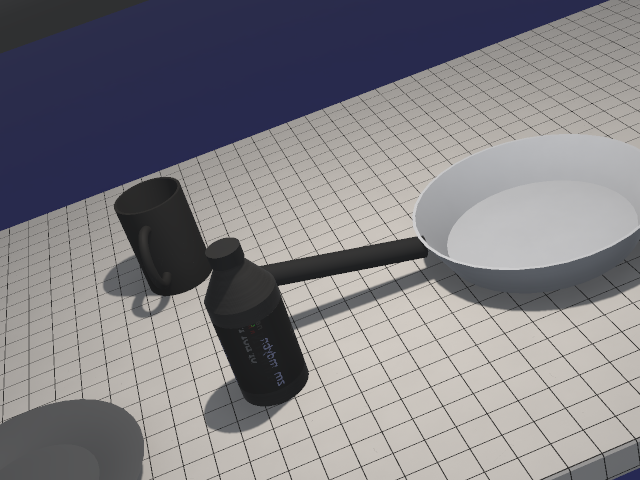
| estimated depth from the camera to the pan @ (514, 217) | 96.2 centimetres |
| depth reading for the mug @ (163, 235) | 98.5 centimetres |
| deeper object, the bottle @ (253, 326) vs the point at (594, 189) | the point at (594, 189) |
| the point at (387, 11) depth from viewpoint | 387.6 centimetres |
